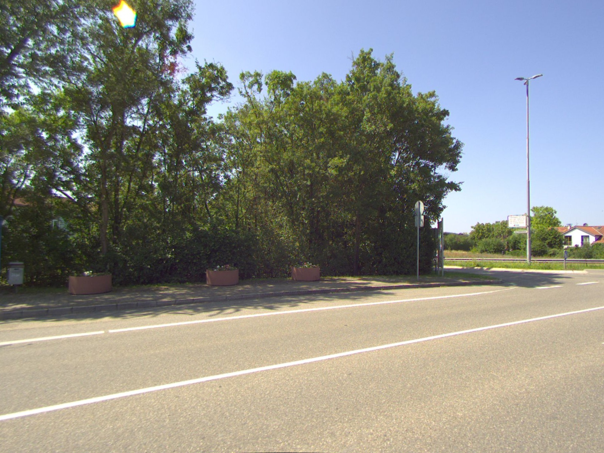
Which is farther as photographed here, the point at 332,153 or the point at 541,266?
the point at 541,266

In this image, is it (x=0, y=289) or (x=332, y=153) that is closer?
(x=0, y=289)

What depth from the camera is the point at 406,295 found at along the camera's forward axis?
1116 centimetres

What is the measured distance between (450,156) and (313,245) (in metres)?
10.4

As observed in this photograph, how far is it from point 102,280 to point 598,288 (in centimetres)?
1599

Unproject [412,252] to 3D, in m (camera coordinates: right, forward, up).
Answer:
(5.65, 19.43, -1.30)

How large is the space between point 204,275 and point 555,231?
84562mm

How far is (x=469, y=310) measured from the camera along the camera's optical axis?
8428mm

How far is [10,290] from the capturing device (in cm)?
1092

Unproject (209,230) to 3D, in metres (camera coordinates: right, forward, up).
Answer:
(-3.65, 14.54, -0.16)

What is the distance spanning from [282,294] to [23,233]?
10.4 metres

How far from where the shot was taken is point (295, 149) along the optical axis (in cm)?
1831

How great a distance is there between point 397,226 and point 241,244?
8753 millimetres

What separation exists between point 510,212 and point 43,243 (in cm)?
2860

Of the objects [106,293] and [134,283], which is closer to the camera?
[106,293]

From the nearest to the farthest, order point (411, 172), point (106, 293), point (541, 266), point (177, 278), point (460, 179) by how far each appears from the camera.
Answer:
point (106, 293)
point (177, 278)
point (411, 172)
point (460, 179)
point (541, 266)

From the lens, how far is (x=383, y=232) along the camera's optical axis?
63.3 ft

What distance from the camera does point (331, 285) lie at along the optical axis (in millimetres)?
13047

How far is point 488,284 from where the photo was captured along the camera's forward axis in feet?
47.3

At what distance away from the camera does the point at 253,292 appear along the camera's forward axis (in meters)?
11.6

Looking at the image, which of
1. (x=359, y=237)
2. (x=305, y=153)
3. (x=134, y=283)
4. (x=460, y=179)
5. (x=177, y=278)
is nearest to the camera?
(x=134, y=283)

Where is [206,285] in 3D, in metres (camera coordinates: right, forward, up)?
(-3.24, 12.45, -1.91)

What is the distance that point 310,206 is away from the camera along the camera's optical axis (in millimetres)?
19696
